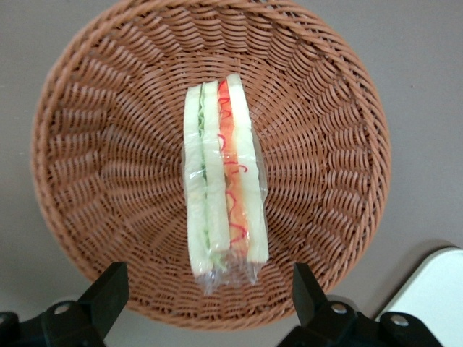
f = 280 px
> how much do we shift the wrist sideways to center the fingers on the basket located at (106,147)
left by 10.8 centimeters
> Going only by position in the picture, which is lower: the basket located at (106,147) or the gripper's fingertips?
the gripper's fingertips
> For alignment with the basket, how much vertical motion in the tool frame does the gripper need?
up by 6.2 centimeters
